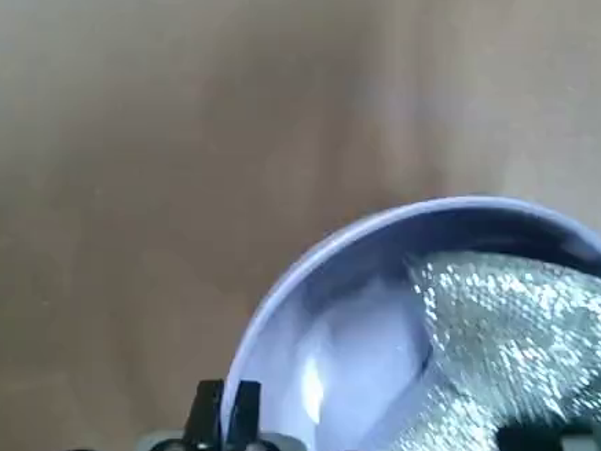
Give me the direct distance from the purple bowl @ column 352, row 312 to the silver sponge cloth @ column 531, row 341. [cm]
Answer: 5 cm
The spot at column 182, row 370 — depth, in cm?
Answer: 19 cm
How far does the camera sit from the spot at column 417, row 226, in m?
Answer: 0.15 m
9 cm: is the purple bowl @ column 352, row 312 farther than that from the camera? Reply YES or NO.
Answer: YES
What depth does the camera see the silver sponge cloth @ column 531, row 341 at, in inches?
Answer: 6 in
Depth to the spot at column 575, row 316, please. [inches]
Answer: 6 in
